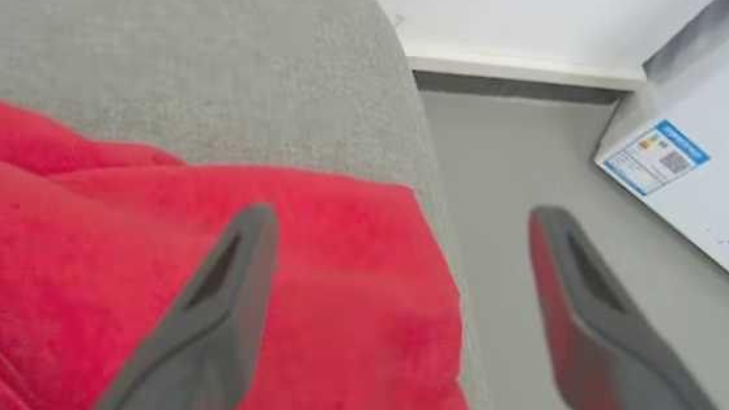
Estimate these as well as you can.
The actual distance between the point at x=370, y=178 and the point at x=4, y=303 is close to 15.7 centimetres.
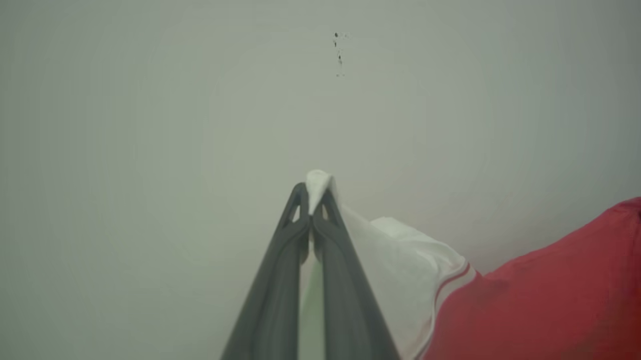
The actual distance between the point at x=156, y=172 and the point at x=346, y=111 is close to 31.3 centimetres.
